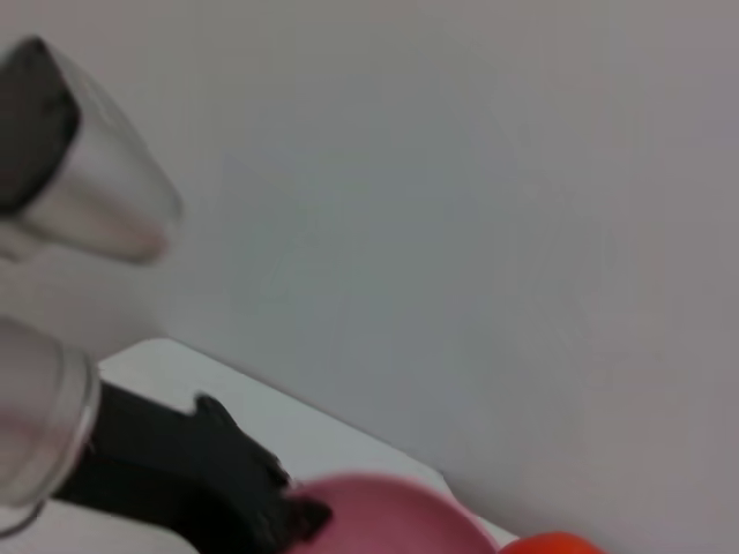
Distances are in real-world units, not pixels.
**How far is the point at (259, 189) away from the point at (397, 24)?**
around 20.1 cm

**From where this photo was taken, how far away is the point at (221, 94)?**
around 59.7 cm

**how much further is the point at (397, 24) than the point at (636, 152) from the cam**
around 6.6 cm

**If I'm looking through this camera, how far away is the point at (259, 189)?**
around 60.9 cm

